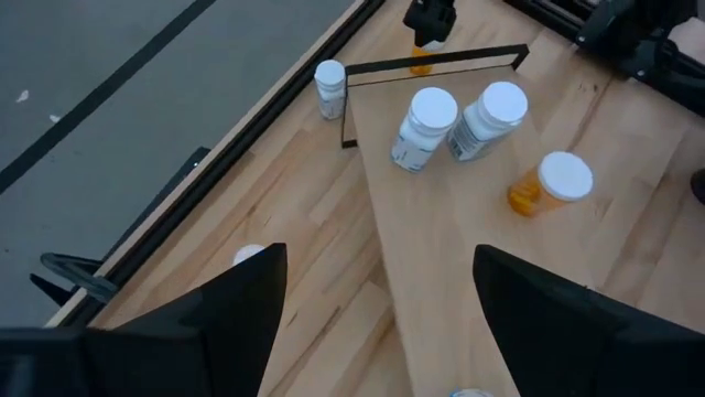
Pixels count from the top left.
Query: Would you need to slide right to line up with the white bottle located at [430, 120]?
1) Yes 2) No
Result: 1
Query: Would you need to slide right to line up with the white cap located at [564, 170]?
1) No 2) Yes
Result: 2
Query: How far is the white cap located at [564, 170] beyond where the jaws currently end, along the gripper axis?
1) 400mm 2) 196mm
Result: 2
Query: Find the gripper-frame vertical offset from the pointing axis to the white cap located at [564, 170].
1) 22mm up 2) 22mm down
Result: 2
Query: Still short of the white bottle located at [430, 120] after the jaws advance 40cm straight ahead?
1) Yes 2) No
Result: 2
